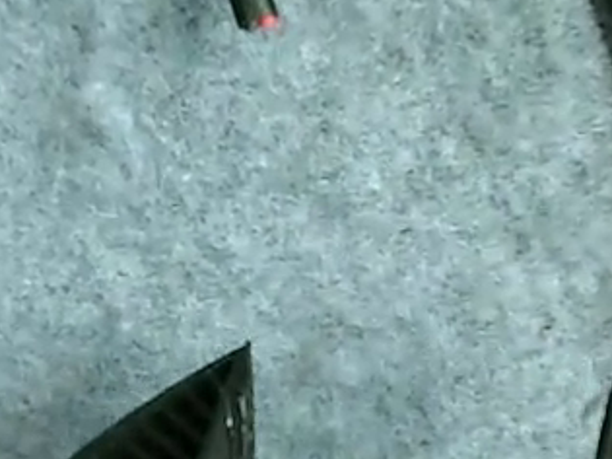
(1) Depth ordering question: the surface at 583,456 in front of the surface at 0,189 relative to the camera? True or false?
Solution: False.
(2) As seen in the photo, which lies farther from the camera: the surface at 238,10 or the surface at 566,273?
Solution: It would be the surface at 566,273.
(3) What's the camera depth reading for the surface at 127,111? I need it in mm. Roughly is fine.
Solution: Its depth is about 130 millimeters.
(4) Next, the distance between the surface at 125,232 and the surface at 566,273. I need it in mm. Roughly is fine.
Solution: Roughly 73 millimeters.
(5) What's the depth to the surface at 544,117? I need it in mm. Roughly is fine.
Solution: Somewhere near 137 millimeters.
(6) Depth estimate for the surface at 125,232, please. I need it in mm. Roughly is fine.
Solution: 136 millimeters.
